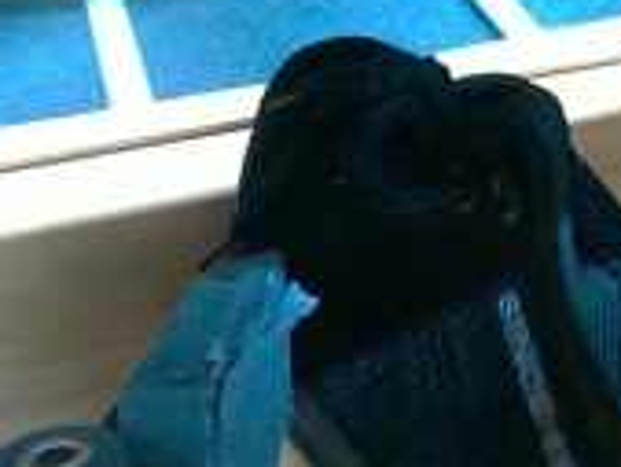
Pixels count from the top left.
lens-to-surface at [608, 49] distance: 35 centimetres
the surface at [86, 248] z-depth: 27 centimetres
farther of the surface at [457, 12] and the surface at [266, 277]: The surface at [457, 12]
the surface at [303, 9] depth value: 157 centimetres
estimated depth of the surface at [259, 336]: 9 centimetres
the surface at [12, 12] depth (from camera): 157 centimetres
